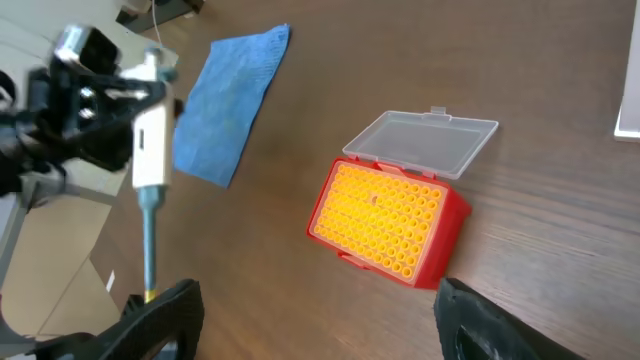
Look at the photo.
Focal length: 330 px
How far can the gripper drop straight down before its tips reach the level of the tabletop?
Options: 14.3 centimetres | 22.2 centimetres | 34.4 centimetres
22.2 centimetres
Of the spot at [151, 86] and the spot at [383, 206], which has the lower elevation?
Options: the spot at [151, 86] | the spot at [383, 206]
the spot at [383, 206]
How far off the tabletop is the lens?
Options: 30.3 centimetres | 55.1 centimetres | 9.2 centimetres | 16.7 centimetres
30.3 centimetres
